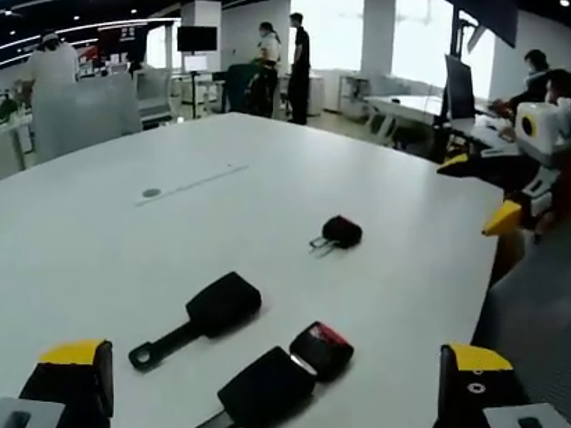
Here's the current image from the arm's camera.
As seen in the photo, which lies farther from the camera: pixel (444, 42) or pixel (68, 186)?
Pixel (444, 42)
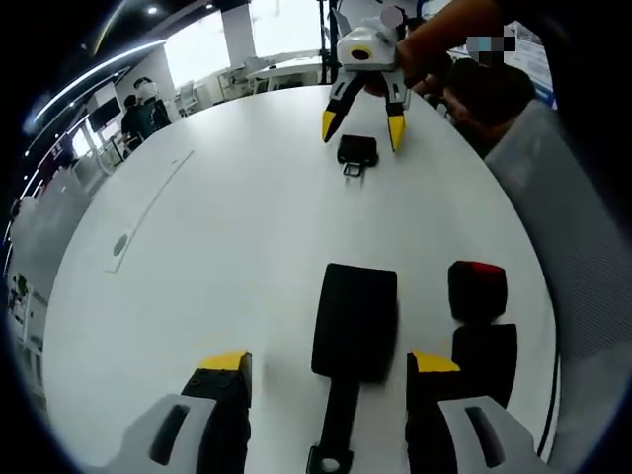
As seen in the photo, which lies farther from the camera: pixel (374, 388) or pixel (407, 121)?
Pixel (407, 121)
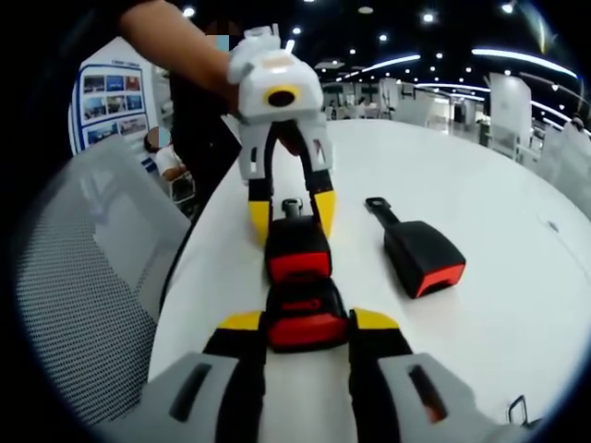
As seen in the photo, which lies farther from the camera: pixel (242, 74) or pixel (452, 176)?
Pixel (452, 176)
